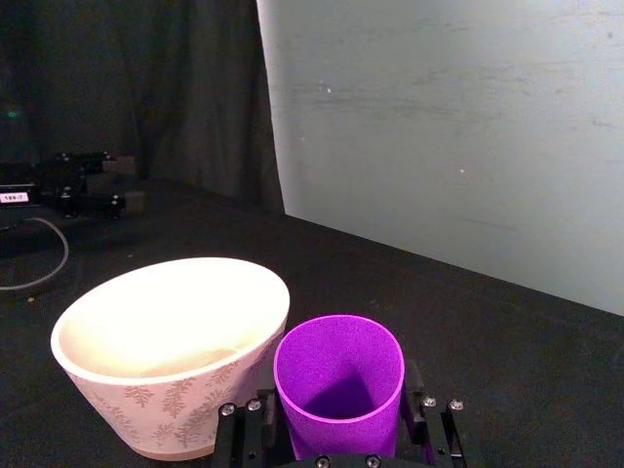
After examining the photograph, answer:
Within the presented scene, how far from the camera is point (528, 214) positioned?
635 mm

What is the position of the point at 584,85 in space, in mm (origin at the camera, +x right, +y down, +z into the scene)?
(384, -210, 535)

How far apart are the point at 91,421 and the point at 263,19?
92.4 centimetres

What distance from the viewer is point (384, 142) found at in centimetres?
78.5

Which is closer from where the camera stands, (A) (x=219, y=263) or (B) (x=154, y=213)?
(A) (x=219, y=263)

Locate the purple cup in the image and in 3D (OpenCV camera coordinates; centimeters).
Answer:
(338, 374), at (1.2, 6.4, 17.4)

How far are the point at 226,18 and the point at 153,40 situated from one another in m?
0.170

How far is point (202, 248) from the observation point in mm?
502

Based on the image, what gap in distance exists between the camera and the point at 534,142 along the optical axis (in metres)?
0.598

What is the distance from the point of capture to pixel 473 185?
0.685m

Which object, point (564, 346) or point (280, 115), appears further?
point (280, 115)

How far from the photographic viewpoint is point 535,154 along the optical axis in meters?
0.601

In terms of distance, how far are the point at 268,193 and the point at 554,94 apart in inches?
23.30

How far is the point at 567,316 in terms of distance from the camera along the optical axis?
1.098ft

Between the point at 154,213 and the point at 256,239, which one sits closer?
the point at 256,239

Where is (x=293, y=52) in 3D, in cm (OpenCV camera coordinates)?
(-4.0, -42.0, 88.0)

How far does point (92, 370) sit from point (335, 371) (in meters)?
0.144

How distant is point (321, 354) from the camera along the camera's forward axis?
0.171m
